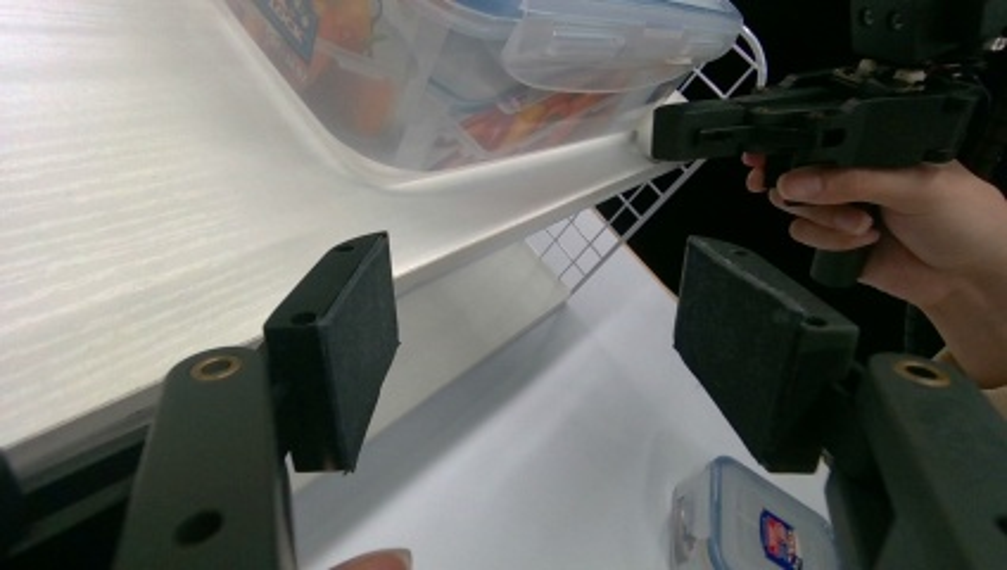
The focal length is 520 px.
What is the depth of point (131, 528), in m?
0.046
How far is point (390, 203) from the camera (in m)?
0.164
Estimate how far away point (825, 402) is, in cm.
7.8
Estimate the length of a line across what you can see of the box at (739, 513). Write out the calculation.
Real span ≈ 11.2 cm
Edge pixels: (673, 513), (818, 513)
Span in the image = 818 - 673 = 145 px
